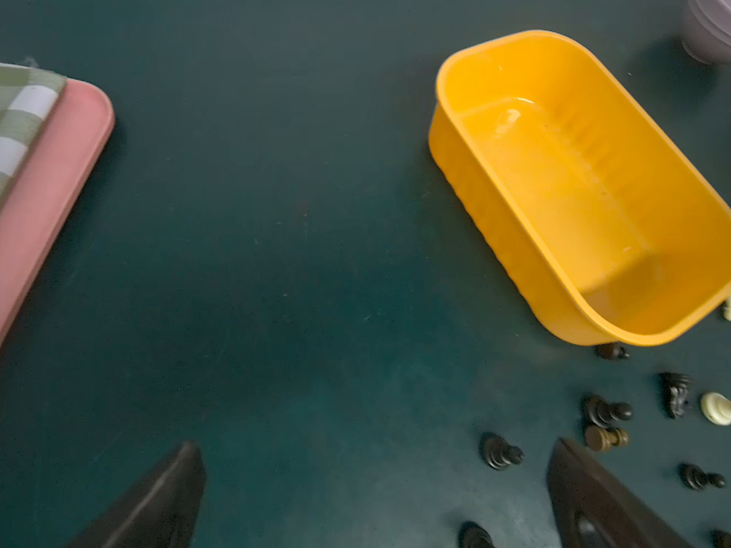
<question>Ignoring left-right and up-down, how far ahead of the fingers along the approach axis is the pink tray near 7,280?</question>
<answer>The approach depth from the fingertips to the pink tray near 7,280 is about 14.0 cm.</answer>
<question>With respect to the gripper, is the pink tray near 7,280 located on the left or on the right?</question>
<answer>Relative to the end effector, the pink tray near 7,280 falls on the left.</answer>
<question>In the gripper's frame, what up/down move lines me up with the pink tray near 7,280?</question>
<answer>For the arm to point straight at the pink tray near 7,280, its up/down shift in the end effector's frame is 2.9 cm down.</answer>
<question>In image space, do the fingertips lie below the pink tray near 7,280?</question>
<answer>Yes.</answer>
